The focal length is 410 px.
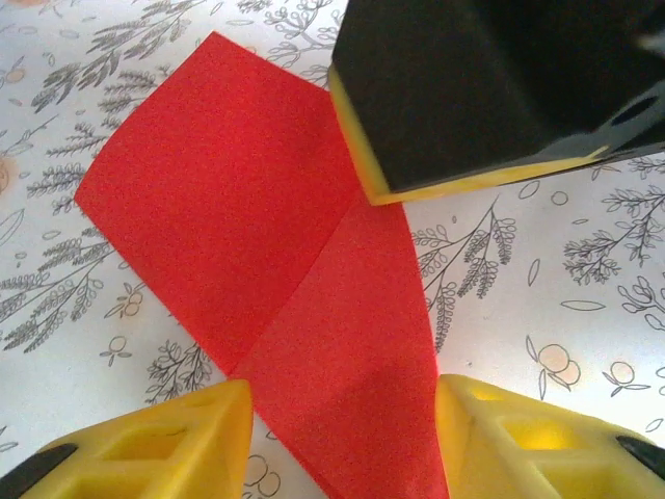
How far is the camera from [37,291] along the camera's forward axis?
0.151m

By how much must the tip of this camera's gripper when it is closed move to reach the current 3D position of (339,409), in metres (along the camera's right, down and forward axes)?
(-0.001, 0.014, 0.030)

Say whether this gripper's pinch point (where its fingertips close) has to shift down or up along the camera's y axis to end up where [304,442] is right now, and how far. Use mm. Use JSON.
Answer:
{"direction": "down", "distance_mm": 24}

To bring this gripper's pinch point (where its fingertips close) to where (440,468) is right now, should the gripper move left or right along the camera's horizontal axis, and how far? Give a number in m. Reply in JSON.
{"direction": "right", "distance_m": 0.028}

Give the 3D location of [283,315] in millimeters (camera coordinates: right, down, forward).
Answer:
(-18, 22, 135)

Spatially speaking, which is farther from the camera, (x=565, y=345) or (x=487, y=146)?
(x=565, y=345)

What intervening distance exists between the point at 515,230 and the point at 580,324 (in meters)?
0.039

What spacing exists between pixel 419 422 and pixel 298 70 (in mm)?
159

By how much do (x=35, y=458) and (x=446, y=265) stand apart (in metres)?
0.123

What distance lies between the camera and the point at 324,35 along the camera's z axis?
0.652ft

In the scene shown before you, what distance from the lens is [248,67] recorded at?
0.163 metres

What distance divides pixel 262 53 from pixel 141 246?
111 mm

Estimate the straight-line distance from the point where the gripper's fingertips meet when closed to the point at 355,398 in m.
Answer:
0.033

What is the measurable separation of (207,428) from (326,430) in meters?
0.061

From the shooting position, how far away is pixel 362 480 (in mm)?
117

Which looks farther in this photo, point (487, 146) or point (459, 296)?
point (459, 296)

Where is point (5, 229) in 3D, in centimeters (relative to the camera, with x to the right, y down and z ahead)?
(-13.5, -0.9, 16.4)

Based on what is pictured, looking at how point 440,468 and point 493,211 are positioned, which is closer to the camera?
point 440,468

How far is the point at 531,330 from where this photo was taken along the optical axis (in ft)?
0.439

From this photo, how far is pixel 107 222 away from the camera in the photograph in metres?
0.159

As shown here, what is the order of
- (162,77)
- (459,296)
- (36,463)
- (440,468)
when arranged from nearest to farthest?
(36,463) < (440,468) < (459,296) < (162,77)

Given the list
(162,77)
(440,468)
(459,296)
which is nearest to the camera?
(440,468)

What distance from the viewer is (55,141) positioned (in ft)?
0.597

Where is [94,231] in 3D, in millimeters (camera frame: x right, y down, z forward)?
(-97, -8, 161)

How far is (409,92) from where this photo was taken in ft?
0.244

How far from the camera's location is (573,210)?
0.151 metres
